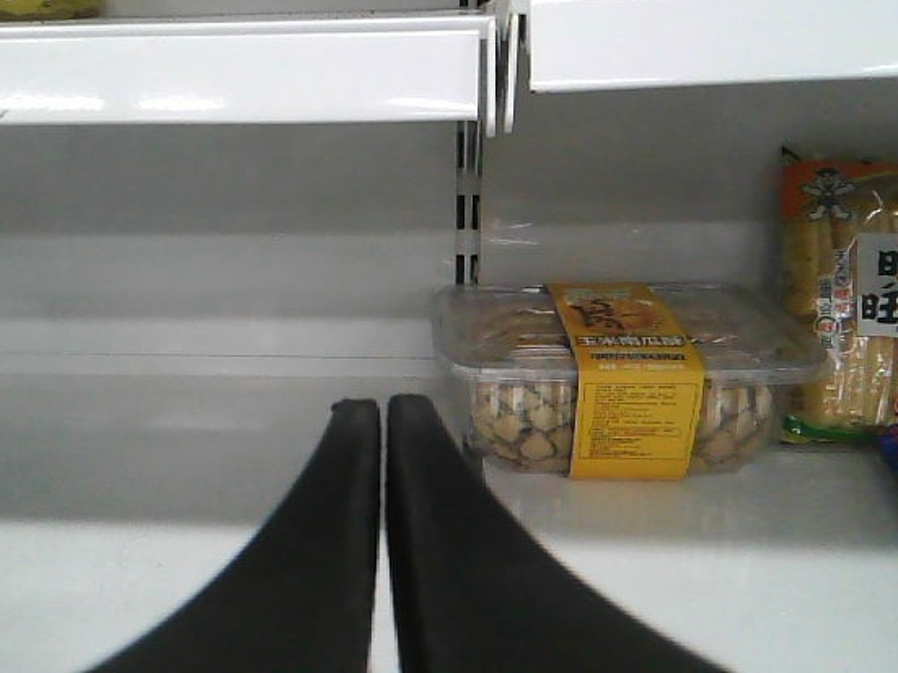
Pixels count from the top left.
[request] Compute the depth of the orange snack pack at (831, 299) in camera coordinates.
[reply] 54.5 cm
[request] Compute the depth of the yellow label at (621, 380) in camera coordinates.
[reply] 47.7 cm
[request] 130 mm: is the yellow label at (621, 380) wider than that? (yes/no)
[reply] no
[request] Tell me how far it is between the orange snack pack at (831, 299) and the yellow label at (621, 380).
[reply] 18.1 cm
